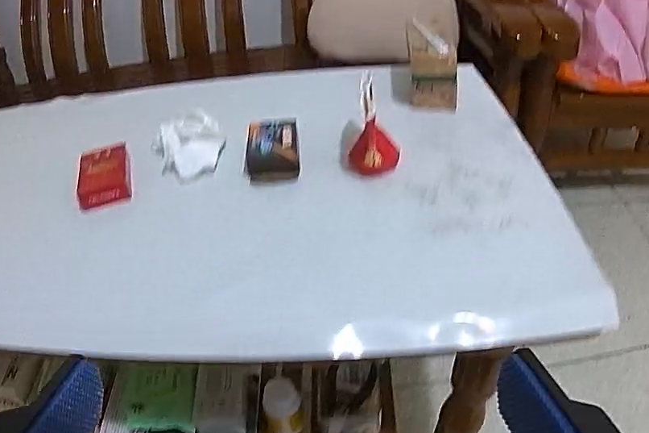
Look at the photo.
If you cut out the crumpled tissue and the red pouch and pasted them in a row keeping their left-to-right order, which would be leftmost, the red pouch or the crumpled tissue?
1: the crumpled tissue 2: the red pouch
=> 1
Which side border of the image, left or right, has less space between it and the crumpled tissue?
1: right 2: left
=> 2
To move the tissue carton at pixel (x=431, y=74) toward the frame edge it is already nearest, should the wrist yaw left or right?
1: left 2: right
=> 1
